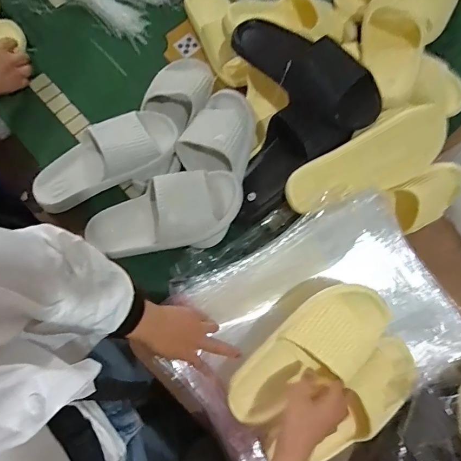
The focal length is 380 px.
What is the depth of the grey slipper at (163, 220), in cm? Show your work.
Edge pixels: (86, 225), (241, 206)
True size parallel to the image plane: about 25.7 cm
Apparent size = sqrt((241 - 86)^2 + (225 - 206)^2) = 156 px
Depth = focal length * true size / apparent size = 380 * 25.7 / 156 = 62.6 cm
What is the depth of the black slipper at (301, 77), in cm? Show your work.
Edge pixels: (250, 19), (369, 125)
True size parallel to the image plane: about 25.1 cm
Apparent size = sqrt((369 - 250)^2 + (125 - 19)^2) = 159 px
Depth = focal length * true size / apparent size = 380 * 25.1 / 159 = 60.0 cm
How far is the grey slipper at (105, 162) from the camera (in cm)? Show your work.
Edge pixels: (32, 190), (176, 125)
True size parallel to the image plane: about 27.2 cm
Apparent size = sqrt((176 - 32)^2 + (190 - 125)^2) = 158 px
Depth = focal length * true size / apparent size = 380 * 27.2 / 158 = 65.4 cm
